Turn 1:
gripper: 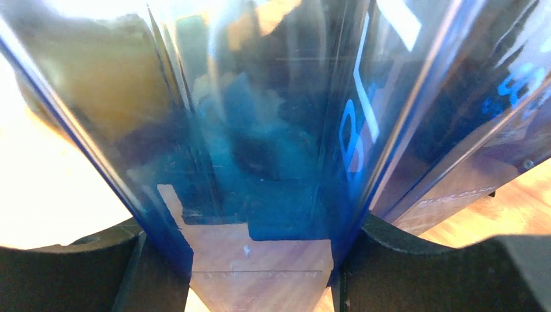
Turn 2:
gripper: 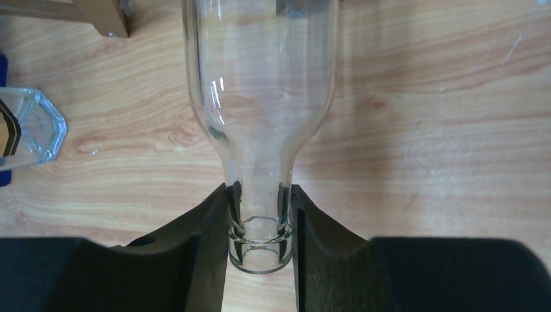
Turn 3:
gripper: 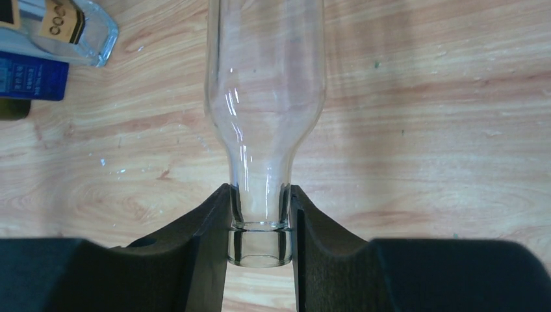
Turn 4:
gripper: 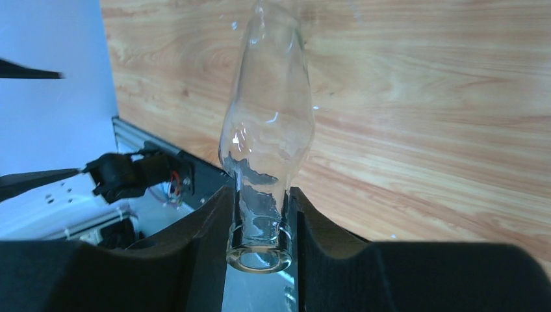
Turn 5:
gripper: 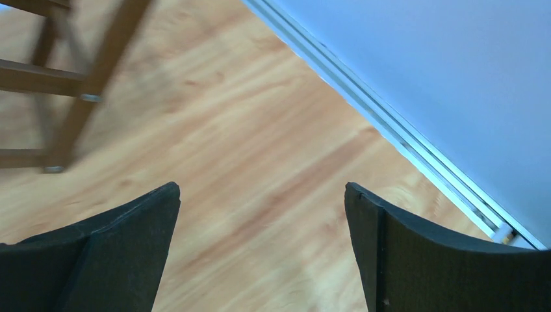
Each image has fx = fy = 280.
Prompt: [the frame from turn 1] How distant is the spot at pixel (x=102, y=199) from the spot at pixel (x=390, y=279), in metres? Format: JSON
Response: {"answer_m": 0.328}

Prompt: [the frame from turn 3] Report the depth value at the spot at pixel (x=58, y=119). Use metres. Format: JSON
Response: {"answer_m": 0.411}

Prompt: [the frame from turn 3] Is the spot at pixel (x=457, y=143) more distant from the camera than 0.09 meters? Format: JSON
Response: {"answer": true}

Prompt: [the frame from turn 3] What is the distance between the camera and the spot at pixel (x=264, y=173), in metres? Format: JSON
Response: {"answer_m": 0.126}

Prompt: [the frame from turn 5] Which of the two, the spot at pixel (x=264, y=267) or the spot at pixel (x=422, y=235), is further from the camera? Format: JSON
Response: {"answer": "spot at pixel (x=264, y=267)"}

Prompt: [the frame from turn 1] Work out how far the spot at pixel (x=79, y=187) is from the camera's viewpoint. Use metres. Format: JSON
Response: {"answer_m": 0.317}

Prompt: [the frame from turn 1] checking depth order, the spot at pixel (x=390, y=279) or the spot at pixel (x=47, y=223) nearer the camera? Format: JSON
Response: {"answer": "spot at pixel (x=390, y=279)"}

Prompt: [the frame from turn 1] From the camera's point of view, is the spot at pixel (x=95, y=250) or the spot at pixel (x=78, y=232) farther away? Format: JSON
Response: {"answer": "spot at pixel (x=78, y=232)"}

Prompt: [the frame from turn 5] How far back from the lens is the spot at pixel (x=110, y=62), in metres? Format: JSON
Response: {"answer_m": 0.217}

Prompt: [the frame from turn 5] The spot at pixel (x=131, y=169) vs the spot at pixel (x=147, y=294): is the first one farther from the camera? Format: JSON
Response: {"answer": true}

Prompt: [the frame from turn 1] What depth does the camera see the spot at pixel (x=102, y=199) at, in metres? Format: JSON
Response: {"answer_m": 0.308}

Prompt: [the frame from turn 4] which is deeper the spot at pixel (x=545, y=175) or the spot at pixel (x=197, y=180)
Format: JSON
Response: {"answer": "spot at pixel (x=197, y=180)"}

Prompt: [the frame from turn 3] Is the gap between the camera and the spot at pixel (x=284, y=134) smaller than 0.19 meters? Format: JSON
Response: {"answer": true}

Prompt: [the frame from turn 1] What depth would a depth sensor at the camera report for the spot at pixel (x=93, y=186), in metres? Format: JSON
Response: {"answer_m": 0.316}

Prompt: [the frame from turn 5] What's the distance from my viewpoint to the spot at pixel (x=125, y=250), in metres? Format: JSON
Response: {"answer_m": 0.094}

